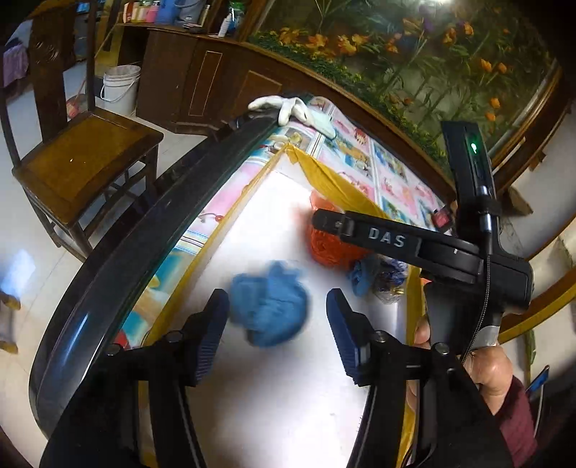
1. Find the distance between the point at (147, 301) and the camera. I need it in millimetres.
136 millimetres
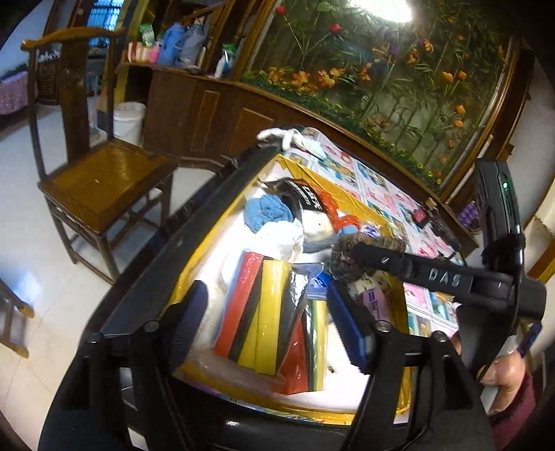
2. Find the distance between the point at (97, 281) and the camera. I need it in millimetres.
665 millimetres
